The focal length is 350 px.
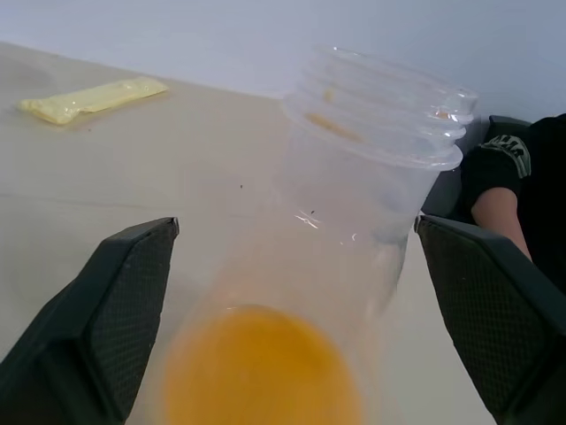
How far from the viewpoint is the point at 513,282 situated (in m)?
0.06

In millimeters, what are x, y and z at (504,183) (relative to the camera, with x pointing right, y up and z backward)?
(508, 60, -778)

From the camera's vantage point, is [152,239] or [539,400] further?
[152,239]

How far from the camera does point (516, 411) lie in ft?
0.20

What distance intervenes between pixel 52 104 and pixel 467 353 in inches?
17.60

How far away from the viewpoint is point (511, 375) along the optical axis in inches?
2.44

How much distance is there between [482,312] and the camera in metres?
0.07

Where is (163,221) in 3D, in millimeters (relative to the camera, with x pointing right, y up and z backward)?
(-31, -3, -94)

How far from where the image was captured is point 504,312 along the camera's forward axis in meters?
0.06

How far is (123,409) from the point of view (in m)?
0.06

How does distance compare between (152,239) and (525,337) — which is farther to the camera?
(152,239)

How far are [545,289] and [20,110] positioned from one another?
48.4 cm

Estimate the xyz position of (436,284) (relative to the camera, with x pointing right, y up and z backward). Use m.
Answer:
(0.040, -0.019, -0.089)

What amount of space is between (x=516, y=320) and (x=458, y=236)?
23mm

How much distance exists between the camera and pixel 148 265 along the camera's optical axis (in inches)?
3.05

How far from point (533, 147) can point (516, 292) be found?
0.94m

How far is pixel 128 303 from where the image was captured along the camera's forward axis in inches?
2.64

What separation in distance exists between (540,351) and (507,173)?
87.9cm

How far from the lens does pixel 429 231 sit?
0.09m

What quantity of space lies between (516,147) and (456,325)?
2.945ft
